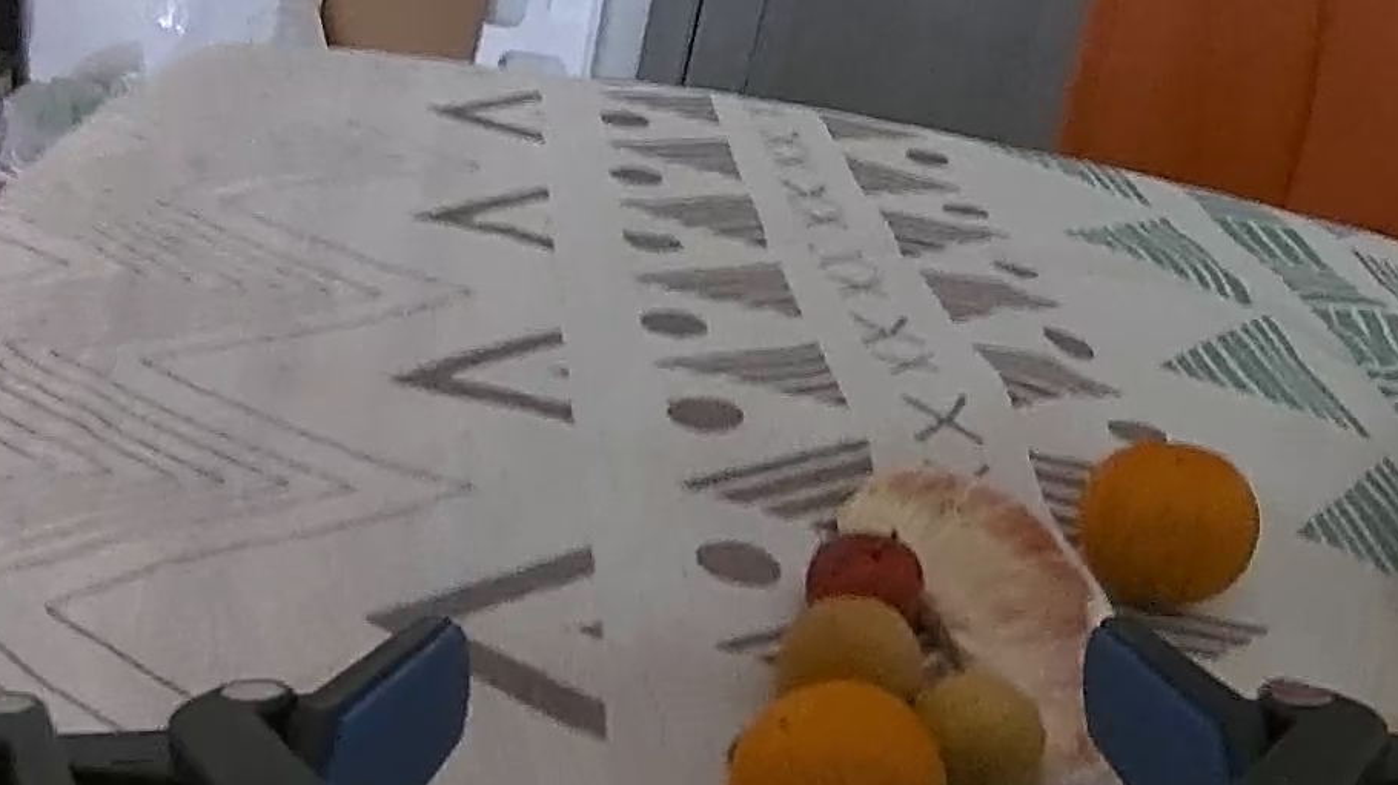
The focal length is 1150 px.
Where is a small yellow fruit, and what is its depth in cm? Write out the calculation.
Pixel: (848, 636)
Opposite edges: (782, 641), (922, 651)
Size in pixels = sqrt((922 - 782)**2 + (651 - 641)**2) = 140 px
Physical size ~ 2.5 cm
Distance from the camera = focal length * physical size / size in pixels = 1150 * 2.5 / 140 = 20.5 cm
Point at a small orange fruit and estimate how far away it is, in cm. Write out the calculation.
Pixel: (1172, 518)
Opposite edges: (1170, 443), (1170, 606)
Size in pixels = 606 - 443 = 163 px
Physical size ~ 3.8 cm
Distance from the camera = focal length * physical size / size in pixels = 1150 * 3.8 / 163 = 26.8 cm
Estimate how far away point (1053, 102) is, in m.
1.77
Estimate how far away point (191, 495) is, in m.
0.21
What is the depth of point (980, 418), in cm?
29.7
